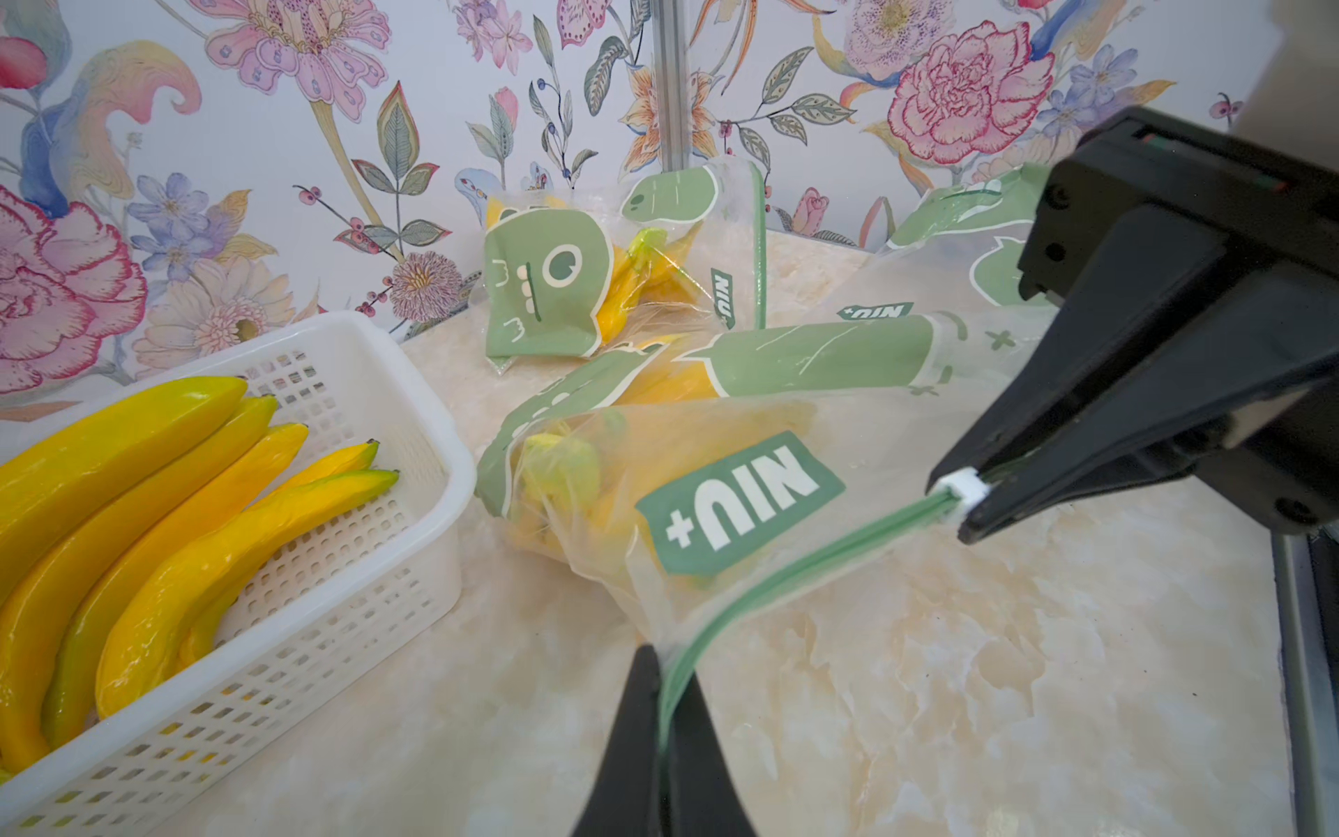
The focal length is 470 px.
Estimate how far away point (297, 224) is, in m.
0.454
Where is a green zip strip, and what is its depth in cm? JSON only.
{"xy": [760, 201], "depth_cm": 50.2}
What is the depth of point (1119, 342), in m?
0.105
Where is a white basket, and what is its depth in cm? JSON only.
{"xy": [360, 582], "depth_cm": 20.3}
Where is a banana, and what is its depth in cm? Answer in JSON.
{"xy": [230, 553], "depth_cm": 27.6}
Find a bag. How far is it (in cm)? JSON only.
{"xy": [644, 257], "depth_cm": 43.9}
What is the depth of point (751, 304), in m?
0.458
